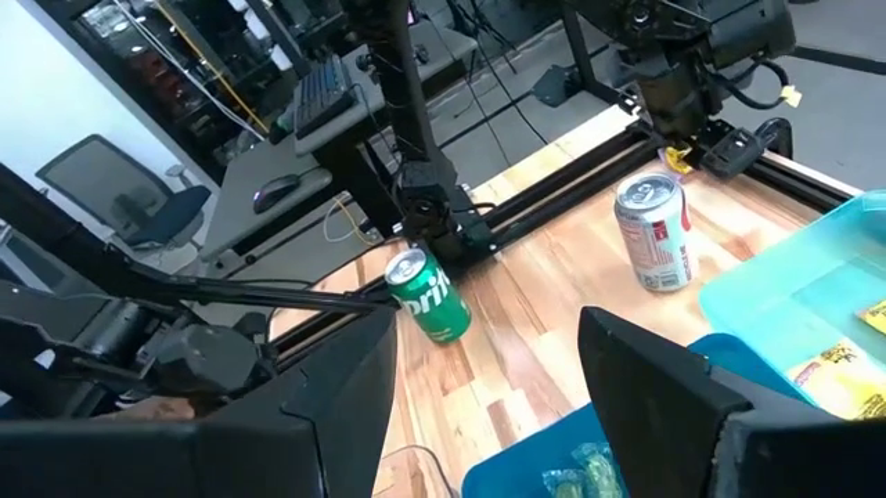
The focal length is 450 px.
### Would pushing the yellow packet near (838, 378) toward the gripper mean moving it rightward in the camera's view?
no

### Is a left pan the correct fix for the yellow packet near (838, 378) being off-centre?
no

